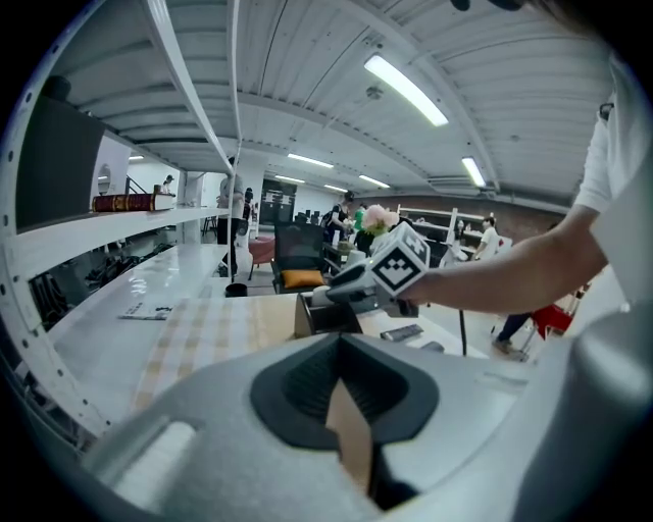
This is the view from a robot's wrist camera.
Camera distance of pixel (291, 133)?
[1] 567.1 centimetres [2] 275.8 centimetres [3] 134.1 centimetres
2
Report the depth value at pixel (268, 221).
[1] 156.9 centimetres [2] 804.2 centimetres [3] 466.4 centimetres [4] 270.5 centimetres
3
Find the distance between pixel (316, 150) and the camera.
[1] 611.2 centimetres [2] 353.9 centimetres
2
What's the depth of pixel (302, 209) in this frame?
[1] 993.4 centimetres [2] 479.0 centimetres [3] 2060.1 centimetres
2
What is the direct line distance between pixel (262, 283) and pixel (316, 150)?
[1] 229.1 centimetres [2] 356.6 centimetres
2
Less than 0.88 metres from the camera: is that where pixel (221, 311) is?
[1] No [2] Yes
2
